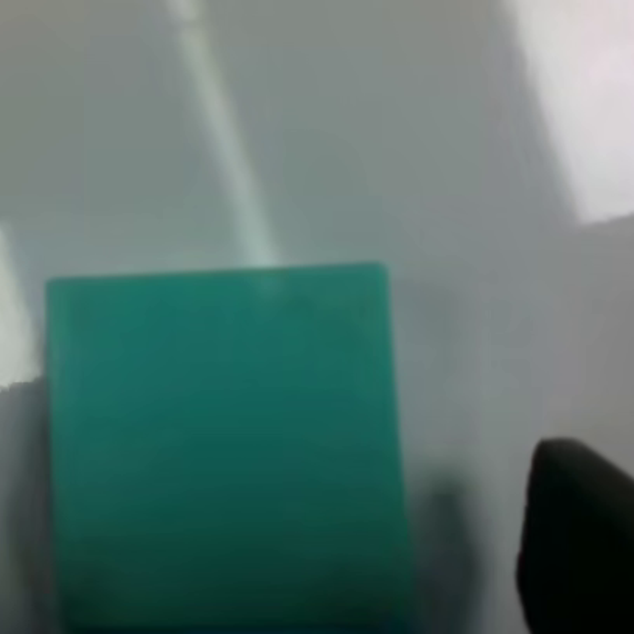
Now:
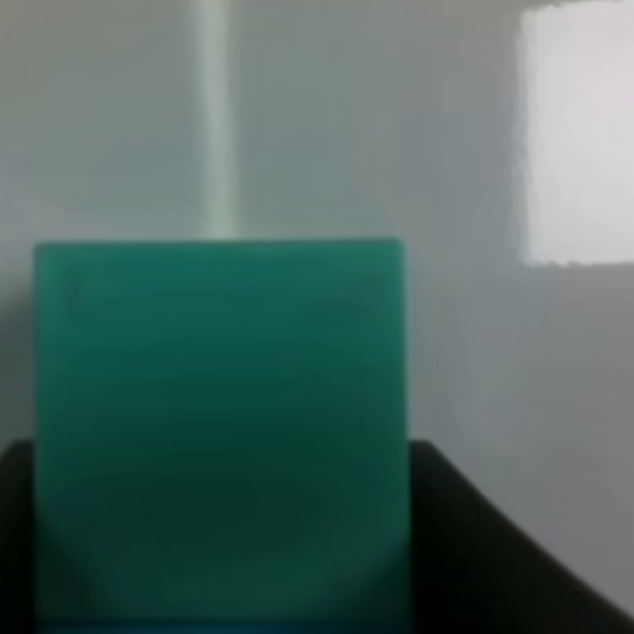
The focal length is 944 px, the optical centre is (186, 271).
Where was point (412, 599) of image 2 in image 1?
on the gripper
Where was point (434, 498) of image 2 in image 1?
on the gripper
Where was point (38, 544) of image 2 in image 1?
on the gripper
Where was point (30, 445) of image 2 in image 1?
on the gripper
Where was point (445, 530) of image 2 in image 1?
on the gripper
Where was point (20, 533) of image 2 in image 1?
on the gripper
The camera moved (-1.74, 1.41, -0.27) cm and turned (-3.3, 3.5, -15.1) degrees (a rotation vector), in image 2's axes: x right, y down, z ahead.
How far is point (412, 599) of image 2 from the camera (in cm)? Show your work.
Match in image 1: it moves with the camera, so can't triangulate
Estimated depth ≈ 11.1 cm
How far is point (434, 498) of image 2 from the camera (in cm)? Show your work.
Match in image 1: it moves with the camera, so can't triangulate
Estimated depth ≈ 10.5 cm
